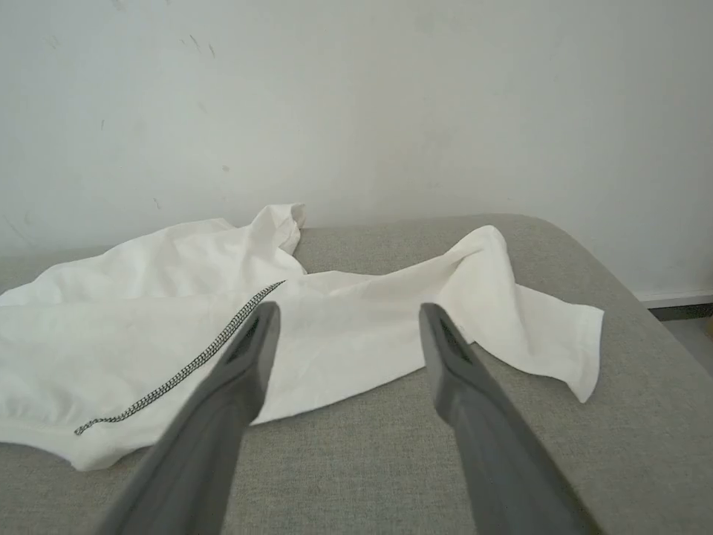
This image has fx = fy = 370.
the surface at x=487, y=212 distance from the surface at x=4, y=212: 78.5 cm
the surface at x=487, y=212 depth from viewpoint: 59.4 cm
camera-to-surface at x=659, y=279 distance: 70.6 cm
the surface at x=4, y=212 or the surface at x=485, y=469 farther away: the surface at x=4, y=212
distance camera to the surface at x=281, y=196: 56.5 cm
